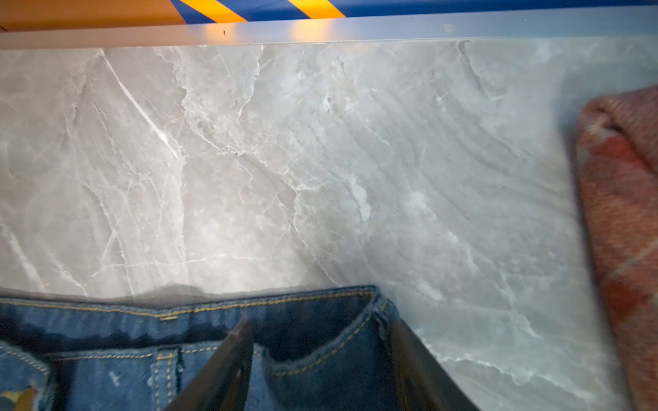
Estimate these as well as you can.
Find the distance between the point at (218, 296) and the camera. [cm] 13.4 centimetres
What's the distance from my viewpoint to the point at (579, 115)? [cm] 11.6 centimetres
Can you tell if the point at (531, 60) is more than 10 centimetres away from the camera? yes
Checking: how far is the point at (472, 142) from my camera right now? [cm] 13.0 centimetres
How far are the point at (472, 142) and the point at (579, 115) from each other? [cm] 4.7 centimetres
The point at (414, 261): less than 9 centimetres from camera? no
